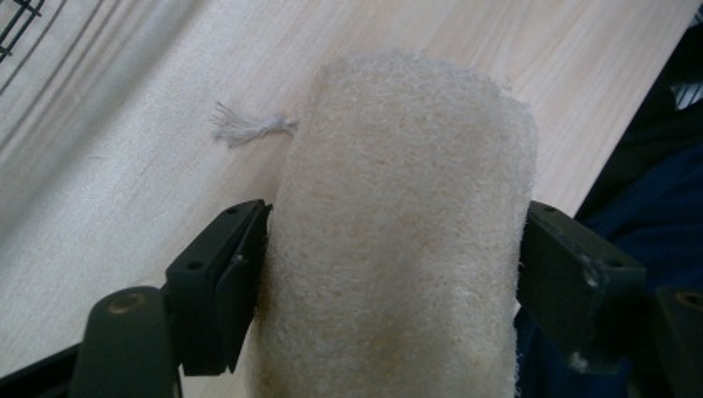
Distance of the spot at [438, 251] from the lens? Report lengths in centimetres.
approximately 7.4 cm

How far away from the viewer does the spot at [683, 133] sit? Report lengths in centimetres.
approximately 24.7 cm

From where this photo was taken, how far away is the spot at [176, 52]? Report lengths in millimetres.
approximately 117 mm

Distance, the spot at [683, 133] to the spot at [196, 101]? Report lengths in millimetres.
approximately 309 mm

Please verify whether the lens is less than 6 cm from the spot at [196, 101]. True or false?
false

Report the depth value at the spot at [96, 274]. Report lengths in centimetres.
approximately 11.8 cm

